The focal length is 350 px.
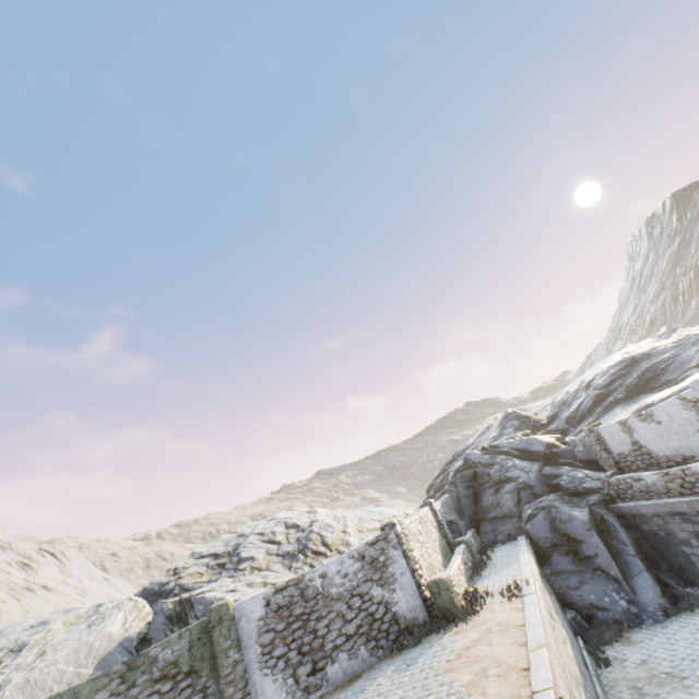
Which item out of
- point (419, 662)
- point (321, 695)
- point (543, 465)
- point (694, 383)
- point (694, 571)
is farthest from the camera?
point (543, 465)

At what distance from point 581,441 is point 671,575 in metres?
6.59

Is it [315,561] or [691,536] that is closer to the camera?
[691,536]

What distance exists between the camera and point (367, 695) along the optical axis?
340 inches

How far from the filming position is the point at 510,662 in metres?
7.23

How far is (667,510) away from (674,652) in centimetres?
428

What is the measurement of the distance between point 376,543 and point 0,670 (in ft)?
41.4

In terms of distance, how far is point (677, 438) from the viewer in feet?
41.8

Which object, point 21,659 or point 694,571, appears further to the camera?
point 694,571

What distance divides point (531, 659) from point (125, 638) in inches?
544

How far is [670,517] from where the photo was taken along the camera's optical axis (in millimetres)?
12875

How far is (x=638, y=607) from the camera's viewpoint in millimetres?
12859

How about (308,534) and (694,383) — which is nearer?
(694,383)

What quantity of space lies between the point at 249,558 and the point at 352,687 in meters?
9.69

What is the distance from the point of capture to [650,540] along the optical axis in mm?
13938

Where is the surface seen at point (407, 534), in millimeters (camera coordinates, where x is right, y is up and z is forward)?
(2086, -6609, 12477)

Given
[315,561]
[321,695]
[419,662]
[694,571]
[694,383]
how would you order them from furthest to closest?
1. [315,561]
2. [694,571]
3. [694,383]
4. [321,695]
5. [419,662]

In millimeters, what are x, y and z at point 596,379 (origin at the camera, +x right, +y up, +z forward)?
(19100, -2319, 26984)

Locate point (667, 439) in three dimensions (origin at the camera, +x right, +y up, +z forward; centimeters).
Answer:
(1196, -338, 1312)

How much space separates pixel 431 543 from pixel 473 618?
474 cm

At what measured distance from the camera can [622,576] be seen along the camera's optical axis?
1353 cm

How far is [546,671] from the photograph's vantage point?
20.3 ft

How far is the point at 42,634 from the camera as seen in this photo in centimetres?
1279
